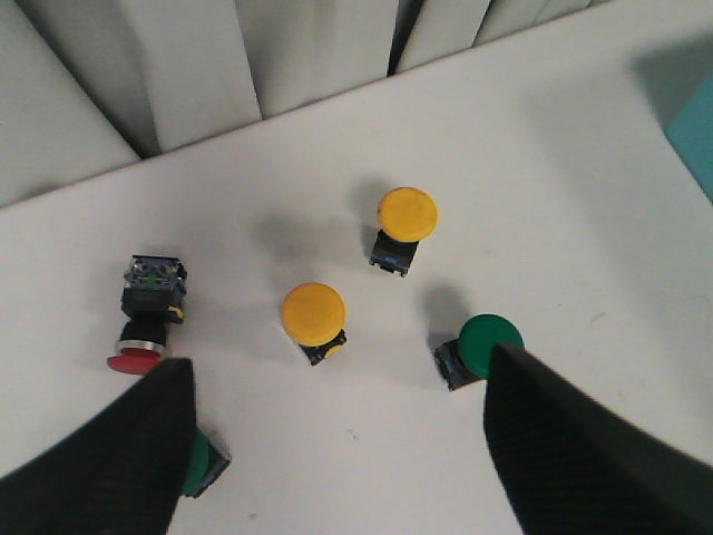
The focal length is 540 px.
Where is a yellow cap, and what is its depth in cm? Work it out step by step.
Position in the image: (407, 208)
Opposite edges: (378, 214), (437, 214)
Size in pixels = 437 - 378 = 59 px
Physical size ≈ 3.8 cm
Distance = focal length × physical size / size in pixels = 540 × 3.8 / 59 = 34.8 cm
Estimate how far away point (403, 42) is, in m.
0.472
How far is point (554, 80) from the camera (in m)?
0.485
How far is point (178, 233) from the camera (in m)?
0.426
